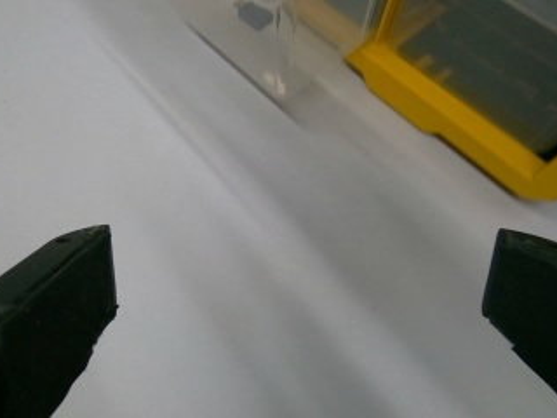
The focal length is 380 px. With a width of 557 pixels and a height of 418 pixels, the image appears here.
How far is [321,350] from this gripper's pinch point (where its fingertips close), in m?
0.099

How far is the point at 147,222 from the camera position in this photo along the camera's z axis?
0.210 metres

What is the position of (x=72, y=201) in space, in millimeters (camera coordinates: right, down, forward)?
(-120, -5, 213)

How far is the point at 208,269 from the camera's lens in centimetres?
20.1

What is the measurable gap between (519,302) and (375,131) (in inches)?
6.94

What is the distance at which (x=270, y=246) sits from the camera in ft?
0.681

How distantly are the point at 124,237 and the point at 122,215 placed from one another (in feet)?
0.046

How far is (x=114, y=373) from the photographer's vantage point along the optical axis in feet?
0.579

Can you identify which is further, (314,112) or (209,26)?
(209,26)

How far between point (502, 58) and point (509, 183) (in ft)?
0.223

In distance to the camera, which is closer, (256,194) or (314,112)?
(256,194)

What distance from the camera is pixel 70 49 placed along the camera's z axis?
263 mm

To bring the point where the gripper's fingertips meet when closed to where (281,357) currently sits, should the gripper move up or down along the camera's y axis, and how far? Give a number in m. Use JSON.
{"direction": "down", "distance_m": 0.066}

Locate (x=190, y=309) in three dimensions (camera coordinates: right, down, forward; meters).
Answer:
(-0.045, 0.051, 0.191)

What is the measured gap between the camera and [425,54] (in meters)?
0.230

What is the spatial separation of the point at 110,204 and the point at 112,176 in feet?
0.061

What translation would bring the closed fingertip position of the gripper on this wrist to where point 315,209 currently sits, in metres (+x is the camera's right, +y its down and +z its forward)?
(0.018, -0.006, 0.106)

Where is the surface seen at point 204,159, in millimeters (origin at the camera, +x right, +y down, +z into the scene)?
(-45, -30, 229)

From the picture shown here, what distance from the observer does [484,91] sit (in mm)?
216

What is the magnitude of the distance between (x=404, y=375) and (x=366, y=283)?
0.153ft

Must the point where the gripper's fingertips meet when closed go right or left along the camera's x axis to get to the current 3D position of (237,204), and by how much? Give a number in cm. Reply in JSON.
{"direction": "left", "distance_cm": 2.7}

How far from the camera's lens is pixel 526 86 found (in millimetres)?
196

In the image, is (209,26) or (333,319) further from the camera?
(209,26)

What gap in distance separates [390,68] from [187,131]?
0.133 m

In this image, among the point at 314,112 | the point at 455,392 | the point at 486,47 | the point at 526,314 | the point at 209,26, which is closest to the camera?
the point at 526,314

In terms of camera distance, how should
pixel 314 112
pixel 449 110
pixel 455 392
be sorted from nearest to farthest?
pixel 455 392 → pixel 449 110 → pixel 314 112

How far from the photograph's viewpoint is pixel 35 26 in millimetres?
271
